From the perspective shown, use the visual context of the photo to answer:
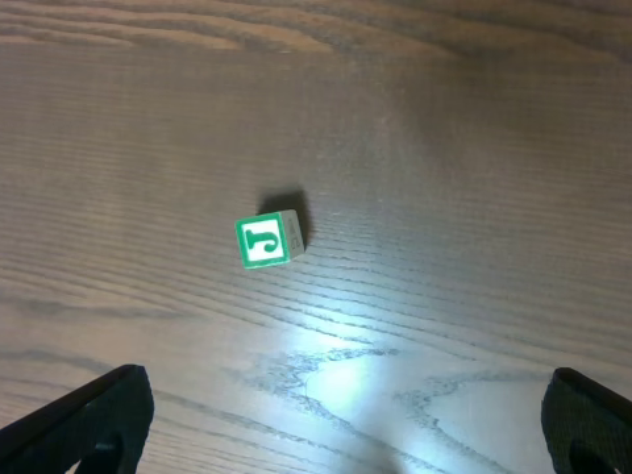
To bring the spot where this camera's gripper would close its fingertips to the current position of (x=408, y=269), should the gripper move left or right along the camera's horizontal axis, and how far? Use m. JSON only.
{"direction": "right", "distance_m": 0.053}

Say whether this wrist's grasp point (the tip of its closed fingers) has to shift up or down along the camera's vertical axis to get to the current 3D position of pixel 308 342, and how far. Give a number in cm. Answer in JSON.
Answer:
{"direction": "down", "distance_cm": 3.7}

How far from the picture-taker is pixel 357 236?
269mm

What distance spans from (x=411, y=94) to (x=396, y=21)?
43mm

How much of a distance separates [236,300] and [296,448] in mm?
111

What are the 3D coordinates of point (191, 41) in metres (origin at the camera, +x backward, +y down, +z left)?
(-0.284, -0.128, 0.081)

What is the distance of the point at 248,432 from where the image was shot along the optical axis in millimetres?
305

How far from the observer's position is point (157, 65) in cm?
29.2

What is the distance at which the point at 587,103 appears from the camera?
227mm

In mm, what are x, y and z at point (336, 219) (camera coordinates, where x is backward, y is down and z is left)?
(-272, -11, -13)

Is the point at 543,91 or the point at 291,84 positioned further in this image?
the point at 291,84

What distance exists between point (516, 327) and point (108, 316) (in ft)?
0.928

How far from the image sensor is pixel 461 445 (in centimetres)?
26.7

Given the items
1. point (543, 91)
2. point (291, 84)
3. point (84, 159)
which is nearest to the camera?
point (543, 91)

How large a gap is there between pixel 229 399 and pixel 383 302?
132 mm

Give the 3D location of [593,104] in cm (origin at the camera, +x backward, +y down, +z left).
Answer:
(-22.7, -7.4, -15.4)

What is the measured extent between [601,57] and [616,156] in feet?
0.180

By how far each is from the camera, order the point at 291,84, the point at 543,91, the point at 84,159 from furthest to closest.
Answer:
the point at 84,159 → the point at 291,84 → the point at 543,91

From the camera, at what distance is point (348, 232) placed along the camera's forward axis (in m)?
0.271

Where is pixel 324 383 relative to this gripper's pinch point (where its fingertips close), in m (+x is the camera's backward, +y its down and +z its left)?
(-0.191, 0.064, -0.001)

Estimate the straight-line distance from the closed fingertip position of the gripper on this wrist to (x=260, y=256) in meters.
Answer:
0.164

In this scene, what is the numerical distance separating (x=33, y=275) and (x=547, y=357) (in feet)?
1.202

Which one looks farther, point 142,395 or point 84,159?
point 84,159

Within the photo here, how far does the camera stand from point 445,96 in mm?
247

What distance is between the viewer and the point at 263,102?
0.905ft

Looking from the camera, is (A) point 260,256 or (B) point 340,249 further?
(B) point 340,249

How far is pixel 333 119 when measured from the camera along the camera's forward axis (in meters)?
0.265
